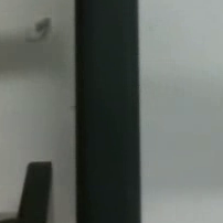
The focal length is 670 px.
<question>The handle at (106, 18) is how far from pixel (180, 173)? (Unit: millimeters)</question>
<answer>~107 mm.</answer>
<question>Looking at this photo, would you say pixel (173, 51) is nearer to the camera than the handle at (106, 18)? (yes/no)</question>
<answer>No.</answer>
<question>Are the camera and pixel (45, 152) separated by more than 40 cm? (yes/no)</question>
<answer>No.</answer>
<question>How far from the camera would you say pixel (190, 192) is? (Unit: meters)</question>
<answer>~0.229 m.</answer>
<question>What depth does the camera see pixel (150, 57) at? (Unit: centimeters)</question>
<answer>~23.0 cm.</answer>
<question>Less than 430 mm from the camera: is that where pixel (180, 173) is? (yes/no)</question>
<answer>Yes.</answer>
